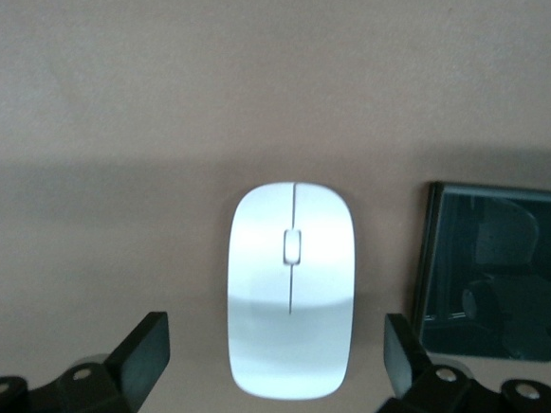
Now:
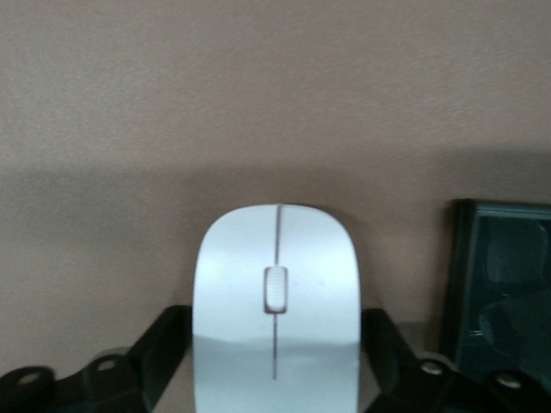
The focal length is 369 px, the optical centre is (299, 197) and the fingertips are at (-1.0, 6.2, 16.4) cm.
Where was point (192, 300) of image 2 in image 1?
[227, 256]
